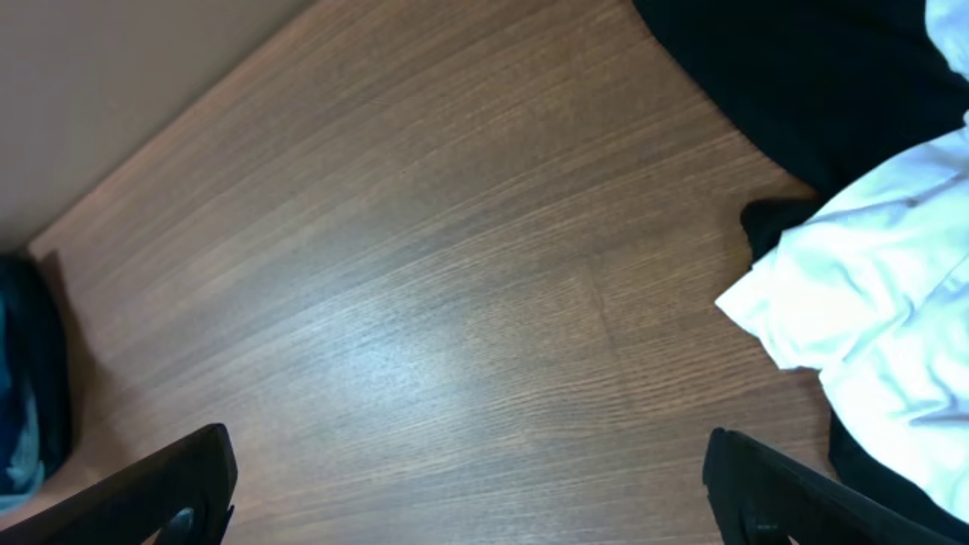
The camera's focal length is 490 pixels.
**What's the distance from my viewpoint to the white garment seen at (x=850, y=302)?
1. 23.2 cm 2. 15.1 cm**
1.

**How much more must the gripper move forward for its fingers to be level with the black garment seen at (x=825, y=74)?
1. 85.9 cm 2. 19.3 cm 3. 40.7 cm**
2.

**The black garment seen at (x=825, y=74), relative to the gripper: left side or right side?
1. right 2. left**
1.

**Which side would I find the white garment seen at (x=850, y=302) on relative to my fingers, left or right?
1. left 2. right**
2.

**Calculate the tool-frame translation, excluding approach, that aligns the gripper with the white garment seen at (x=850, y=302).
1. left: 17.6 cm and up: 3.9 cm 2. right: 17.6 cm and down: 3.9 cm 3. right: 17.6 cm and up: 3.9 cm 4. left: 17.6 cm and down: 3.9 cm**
2.

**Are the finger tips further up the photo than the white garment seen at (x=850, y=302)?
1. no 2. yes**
1.

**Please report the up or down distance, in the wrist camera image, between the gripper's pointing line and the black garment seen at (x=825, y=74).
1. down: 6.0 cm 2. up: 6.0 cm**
2.

